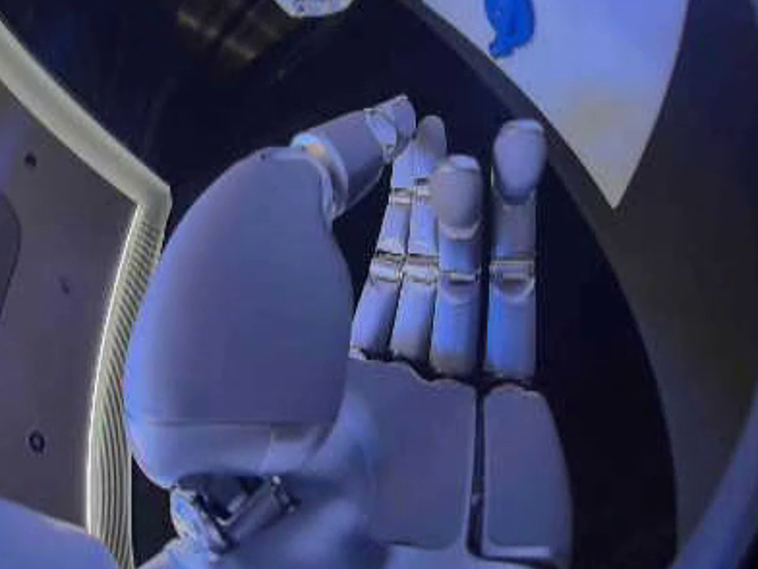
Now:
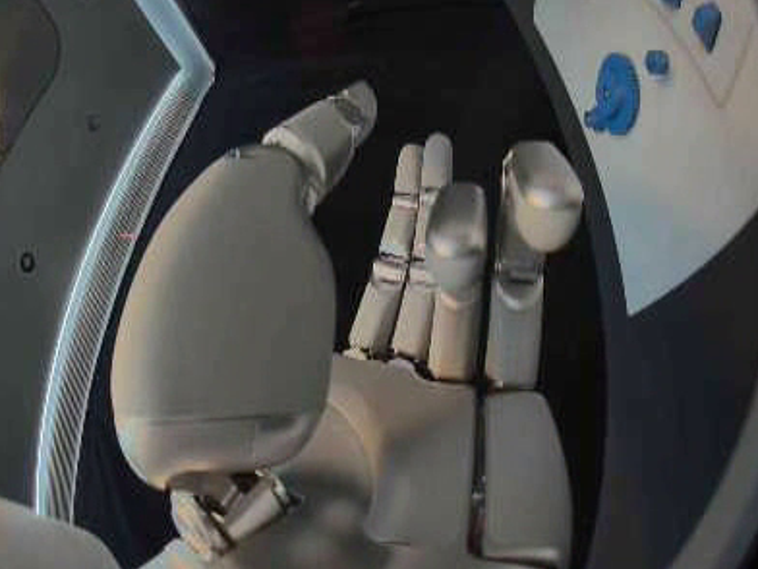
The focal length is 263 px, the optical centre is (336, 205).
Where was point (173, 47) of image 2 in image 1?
[125, 186]
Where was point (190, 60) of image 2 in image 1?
[145, 191]
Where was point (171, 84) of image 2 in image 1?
[132, 222]
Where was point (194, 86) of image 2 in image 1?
[154, 216]
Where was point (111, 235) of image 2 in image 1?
[111, 384]
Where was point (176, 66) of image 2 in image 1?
[133, 203]
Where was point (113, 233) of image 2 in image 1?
[112, 381]
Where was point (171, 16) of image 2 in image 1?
[116, 156]
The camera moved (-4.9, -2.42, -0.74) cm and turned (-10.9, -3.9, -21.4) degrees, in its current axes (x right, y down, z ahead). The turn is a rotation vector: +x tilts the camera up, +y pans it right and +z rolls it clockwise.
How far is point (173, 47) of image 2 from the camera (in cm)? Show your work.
In image 1: (125, 186)
Lens distortion: too large to triangulate
Depth by eye ≈ 153.5 cm
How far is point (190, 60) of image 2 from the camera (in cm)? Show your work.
In image 1: (145, 191)
Lens distortion: too large to triangulate
Depth by eye ≈ 168.3 cm
